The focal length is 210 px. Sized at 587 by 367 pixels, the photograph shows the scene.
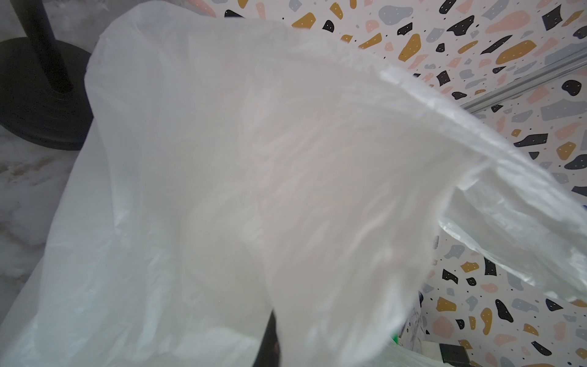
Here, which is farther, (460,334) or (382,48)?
(460,334)

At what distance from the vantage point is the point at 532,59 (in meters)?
0.503

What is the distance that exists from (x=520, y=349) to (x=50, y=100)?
0.985 m

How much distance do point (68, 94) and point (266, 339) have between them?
31.4 cm

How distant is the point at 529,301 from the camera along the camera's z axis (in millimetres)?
513

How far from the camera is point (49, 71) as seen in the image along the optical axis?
0.629 ft

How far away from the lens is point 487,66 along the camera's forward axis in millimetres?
520

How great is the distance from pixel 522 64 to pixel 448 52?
0.685ft

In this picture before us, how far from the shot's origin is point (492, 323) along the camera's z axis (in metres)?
0.556

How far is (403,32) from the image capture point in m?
0.434

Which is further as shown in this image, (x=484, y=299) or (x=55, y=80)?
(x=484, y=299)

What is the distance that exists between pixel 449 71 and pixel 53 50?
730 millimetres

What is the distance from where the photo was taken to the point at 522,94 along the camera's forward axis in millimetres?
572

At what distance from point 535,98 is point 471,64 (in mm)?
220

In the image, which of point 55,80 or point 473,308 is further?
point 473,308

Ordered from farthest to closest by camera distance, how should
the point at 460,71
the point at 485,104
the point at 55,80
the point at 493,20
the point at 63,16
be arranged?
1. the point at 485,104
2. the point at 460,71
3. the point at 493,20
4. the point at 63,16
5. the point at 55,80

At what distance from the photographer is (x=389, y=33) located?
43.5 centimetres

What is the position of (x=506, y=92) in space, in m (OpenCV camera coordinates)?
(0.609, -0.260, 0.581)

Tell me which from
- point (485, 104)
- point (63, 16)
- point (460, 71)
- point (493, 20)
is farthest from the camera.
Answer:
point (485, 104)

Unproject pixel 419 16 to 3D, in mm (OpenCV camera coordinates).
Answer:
(255, -321, 406)

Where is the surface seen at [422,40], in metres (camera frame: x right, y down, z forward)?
(0.289, -0.309, 0.451)

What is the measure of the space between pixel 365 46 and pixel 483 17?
0.223m

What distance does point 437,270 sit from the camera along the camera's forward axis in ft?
2.186
